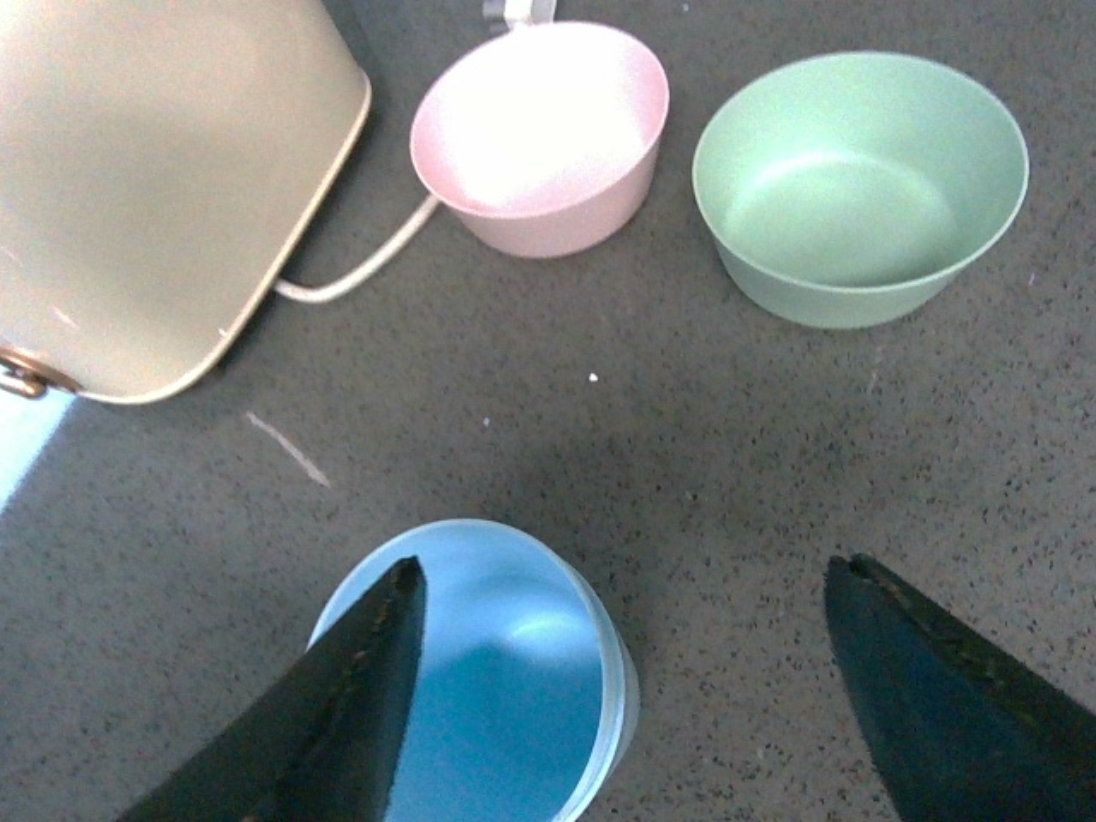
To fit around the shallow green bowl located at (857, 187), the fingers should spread 0.115 metres.
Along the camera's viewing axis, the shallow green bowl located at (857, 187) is 0.289 metres out.
